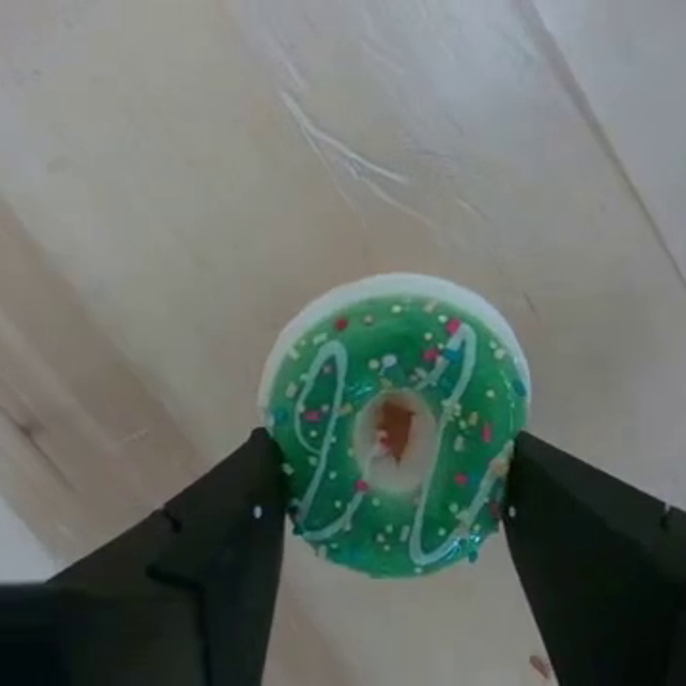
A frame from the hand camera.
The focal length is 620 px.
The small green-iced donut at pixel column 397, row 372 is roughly 1.6 inches across.
